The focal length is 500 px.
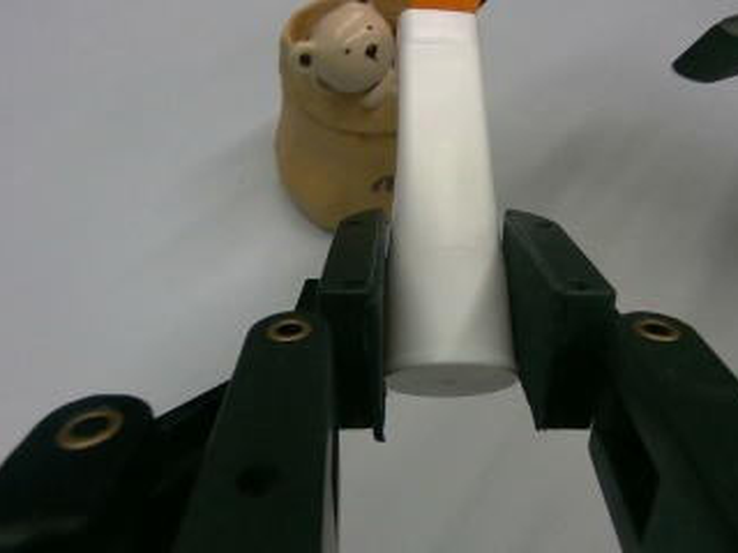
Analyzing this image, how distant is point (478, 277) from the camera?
8.0cm

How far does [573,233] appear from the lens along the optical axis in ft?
0.81

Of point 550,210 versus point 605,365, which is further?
point 550,210

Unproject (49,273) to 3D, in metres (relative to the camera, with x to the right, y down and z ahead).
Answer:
(-0.135, -0.001, 0.223)

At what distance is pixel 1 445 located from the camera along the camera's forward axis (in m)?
0.18

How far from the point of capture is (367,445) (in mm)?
187

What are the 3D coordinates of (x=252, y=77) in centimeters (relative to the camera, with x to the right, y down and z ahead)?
(-6.8, -11.8, 30.1)

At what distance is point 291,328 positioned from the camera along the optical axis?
0.217 feet

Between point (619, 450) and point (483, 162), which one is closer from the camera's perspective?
point (619, 450)

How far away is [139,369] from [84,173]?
0.370 ft

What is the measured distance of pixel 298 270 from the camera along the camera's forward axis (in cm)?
22.8

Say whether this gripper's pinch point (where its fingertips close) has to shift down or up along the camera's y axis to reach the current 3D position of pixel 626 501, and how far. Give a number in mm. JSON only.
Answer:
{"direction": "down", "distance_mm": 31}

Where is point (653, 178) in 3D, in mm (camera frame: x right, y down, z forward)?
(162, -56, 271)

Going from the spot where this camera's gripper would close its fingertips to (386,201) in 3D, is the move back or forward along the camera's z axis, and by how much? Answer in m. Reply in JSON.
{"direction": "forward", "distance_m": 0.115}

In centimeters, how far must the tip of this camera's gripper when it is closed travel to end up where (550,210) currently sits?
17.0

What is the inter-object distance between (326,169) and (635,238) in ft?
0.53

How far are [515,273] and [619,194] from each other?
0.724ft

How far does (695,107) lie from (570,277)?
1.073 feet

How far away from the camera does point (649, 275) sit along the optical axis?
23.5cm

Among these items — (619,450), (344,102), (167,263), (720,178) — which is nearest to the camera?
(619,450)

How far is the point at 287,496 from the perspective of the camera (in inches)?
1.71

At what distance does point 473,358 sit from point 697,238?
0.24 m

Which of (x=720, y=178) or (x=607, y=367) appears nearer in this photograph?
(x=607, y=367)

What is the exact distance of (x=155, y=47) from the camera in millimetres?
312

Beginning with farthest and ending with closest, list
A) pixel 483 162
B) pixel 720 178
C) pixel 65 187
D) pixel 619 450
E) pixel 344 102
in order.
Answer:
pixel 720 178 → pixel 65 187 → pixel 344 102 → pixel 483 162 → pixel 619 450

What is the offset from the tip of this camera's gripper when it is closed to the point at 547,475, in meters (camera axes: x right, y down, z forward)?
(0.054, 0.080, 0.076)

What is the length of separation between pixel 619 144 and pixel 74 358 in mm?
296
